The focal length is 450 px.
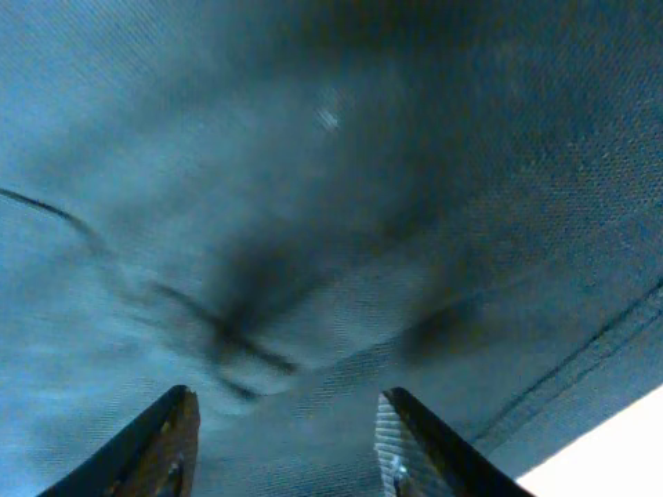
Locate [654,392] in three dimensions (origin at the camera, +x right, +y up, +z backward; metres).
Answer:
(0.072, -0.032, -0.108)

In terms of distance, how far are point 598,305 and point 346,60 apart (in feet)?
0.239

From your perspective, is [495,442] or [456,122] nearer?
[456,122]

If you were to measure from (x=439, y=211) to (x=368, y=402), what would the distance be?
0.180 ft

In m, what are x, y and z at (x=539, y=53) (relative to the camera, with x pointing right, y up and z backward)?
(0.036, 0.034, -0.080)

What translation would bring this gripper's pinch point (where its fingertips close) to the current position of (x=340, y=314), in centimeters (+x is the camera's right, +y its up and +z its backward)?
(1.2, 1.9, -1.3)

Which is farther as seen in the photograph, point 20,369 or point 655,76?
point 20,369

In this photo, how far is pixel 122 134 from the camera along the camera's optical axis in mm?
94

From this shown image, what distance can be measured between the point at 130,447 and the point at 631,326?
3.97 inches

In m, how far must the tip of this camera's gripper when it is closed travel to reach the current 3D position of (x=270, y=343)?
0.023

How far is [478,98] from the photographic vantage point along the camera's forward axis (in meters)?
0.084

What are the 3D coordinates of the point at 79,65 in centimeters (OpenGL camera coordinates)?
(-5.3, 3.8, -8.8)

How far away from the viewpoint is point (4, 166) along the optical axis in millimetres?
100

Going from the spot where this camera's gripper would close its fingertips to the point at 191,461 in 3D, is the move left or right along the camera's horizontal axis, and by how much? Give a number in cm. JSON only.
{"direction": "left", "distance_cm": 2.0}

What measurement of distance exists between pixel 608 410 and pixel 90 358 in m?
0.135

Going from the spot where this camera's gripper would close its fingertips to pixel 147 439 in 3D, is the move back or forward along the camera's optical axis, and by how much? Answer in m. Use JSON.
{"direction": "back", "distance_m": 0.029}

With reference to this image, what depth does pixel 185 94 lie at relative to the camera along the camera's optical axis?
3.50 inches

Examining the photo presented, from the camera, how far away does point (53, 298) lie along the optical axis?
11.6cm

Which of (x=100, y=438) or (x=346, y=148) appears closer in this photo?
(x=346, y=148)

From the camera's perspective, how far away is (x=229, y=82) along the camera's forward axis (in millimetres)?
87

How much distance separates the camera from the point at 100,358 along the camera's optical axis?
0.405ft

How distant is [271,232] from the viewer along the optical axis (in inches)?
3.95

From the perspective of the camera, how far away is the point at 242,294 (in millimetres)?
108

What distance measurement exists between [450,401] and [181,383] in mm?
72

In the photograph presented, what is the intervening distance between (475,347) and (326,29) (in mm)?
76
